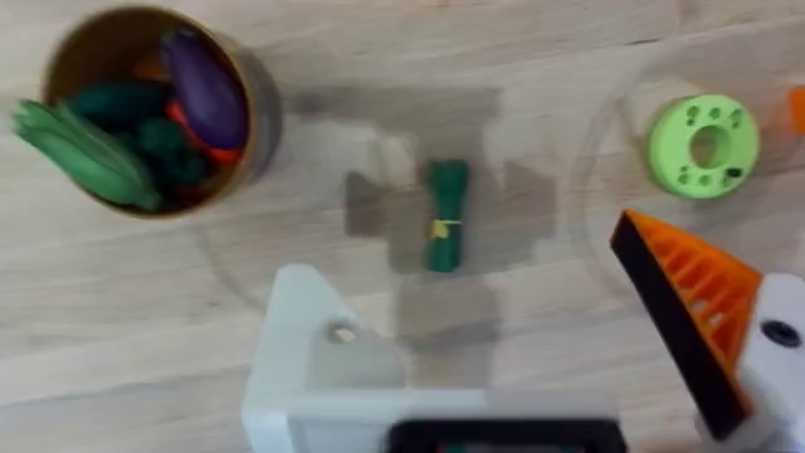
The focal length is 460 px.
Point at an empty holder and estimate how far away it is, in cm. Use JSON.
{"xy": [674, 149], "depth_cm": 40.4}
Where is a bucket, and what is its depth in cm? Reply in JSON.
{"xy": [150, 107], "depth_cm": 36.3}
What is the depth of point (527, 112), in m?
0.423
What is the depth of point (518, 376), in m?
0.435
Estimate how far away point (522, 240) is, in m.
0.429
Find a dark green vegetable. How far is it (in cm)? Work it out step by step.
Location: (445, 215)
Edges: (445, 271), (448, 159)
Size in the image = √((448 - 445)² + (271 - 159)²) = 112 px
Actual size ≈ 10.0 cm
Depth = focal length × actual size / size in the image = 460 × 10.0 / 112 = 41.1 cm
